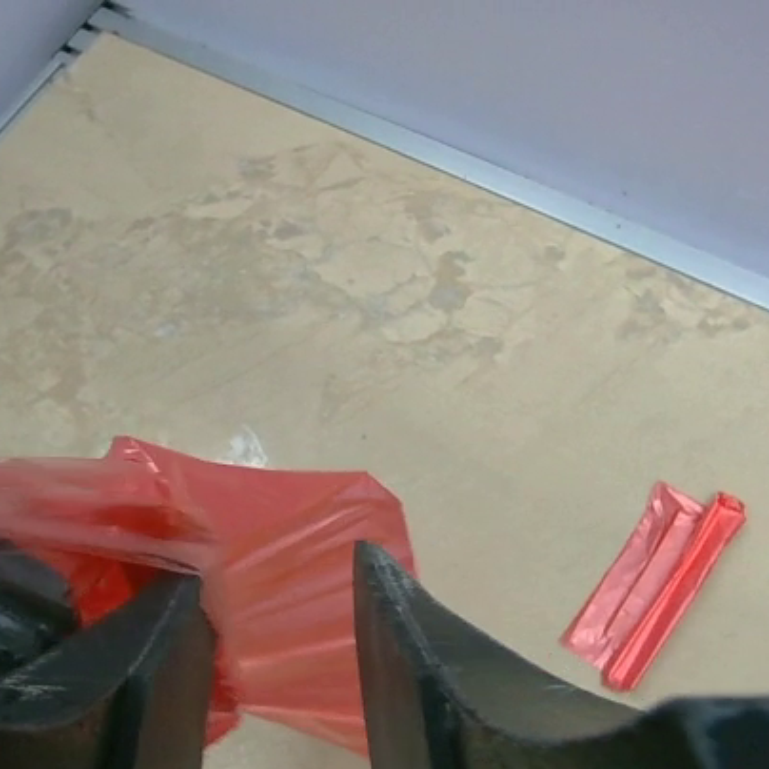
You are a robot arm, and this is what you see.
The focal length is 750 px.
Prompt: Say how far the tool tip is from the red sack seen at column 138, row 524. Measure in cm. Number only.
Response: 3.4

